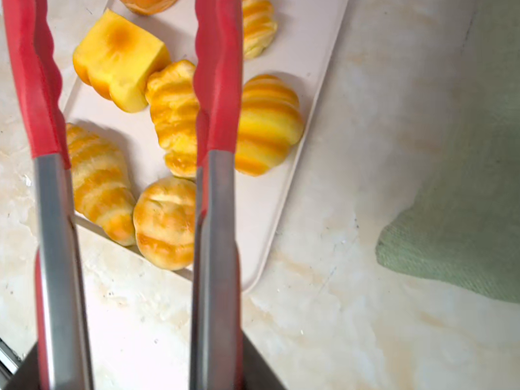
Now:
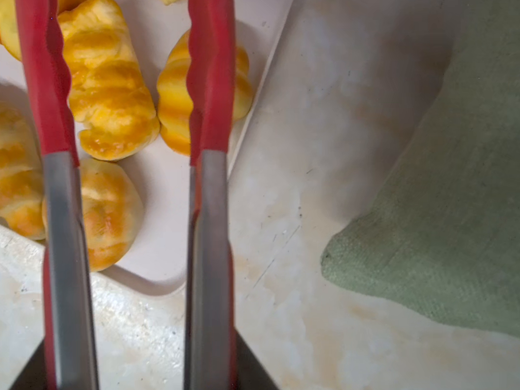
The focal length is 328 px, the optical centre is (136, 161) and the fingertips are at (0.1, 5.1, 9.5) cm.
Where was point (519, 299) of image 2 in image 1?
out of view
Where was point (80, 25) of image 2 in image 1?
[166, 79]
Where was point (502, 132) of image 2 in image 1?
[505, 121]
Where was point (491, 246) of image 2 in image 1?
[515, 210]
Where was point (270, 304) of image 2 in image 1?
[336, 310]
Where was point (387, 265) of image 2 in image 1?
[433, 241]
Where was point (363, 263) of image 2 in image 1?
[411, 244]
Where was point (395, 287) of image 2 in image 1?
[445, 265]
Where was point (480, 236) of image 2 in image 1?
[504, 203]
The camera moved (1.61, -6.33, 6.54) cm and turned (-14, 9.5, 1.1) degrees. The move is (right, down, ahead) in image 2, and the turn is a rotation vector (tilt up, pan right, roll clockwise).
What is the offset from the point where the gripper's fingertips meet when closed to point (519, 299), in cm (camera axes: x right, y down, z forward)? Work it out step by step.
Same point in image 1: out of view, so can't triangulate
Depth ≈ 15.0 cm
Right of the camera ≈ 17.6 cm
Down from the camera ≈ 6.0 cm
Offset = (right, down, depth) - fingertips = (17.6, 6.0, 15.0) - (0.1, 5.1, 9.5) = (17.5, 0.9, 5.5) cm
Between the fingers? no
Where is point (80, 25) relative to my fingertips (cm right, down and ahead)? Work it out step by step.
Same point in image 1: (166, 79)
Lens distortion: small
Without the rotation = (166, 79) rotated by (14, -9.5, -1.1) degrees = (109, -14)
Shift in y = -14 - 25 = -39 px
Pixels from centre = -14 - 161 = -175 px
Depth = (focal length × move down - pixels from centre × move ahead) / shift = (328 × (-6.33) - (-175) × 6.54) / (-39) = (-2076.24 - (-1144.5)) / (-39) = -931.74 / (-39) = 23.9 cm
Right of the camera ≈ -4.2 cm
Down from the camera ≈ -9.3 cm
Offset = (right, down, depth) - fingertips = (-4.2, -9.3, 23.9) - (0.1, 5.1, 9.5) = (-4.3, -14.4, 14.4) cm
Between the fingers? no
